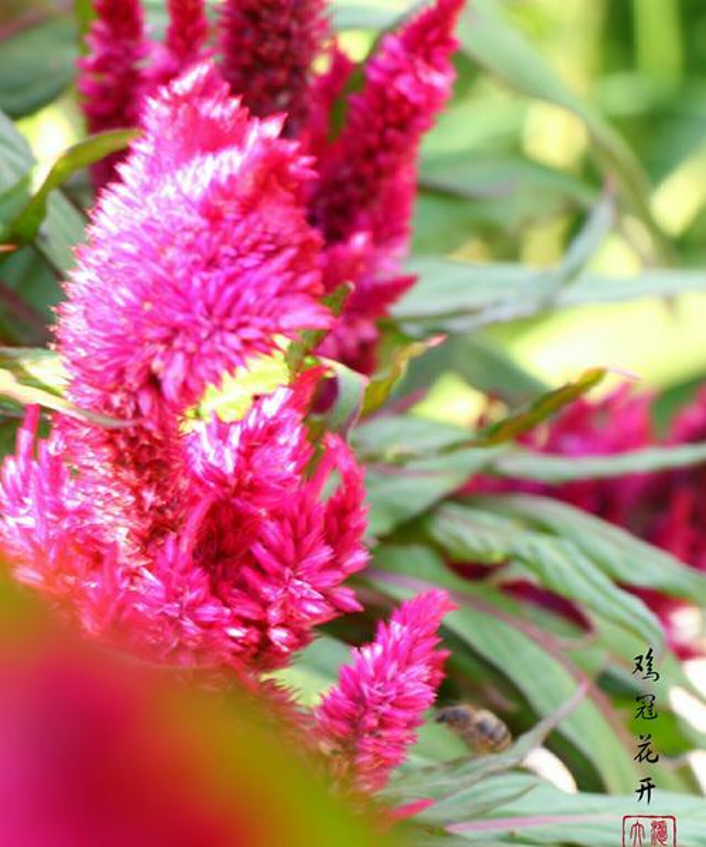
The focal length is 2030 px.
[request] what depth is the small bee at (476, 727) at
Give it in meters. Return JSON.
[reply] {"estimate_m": 0.346}
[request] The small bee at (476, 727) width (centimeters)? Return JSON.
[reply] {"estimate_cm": 0.7}
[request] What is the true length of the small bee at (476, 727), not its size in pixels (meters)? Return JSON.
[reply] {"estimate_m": 0.013}
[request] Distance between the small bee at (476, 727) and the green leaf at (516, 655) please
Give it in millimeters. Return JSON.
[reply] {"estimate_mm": 47}
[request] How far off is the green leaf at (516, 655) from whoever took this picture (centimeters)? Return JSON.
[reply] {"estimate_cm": 39.1}
